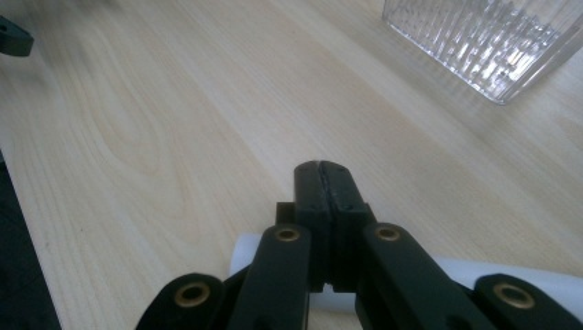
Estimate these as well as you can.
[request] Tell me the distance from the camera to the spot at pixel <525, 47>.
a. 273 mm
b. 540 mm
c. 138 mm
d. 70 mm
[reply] c.
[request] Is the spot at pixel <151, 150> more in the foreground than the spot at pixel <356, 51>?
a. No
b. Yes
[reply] b.
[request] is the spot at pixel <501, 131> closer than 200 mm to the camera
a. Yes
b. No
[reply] a.
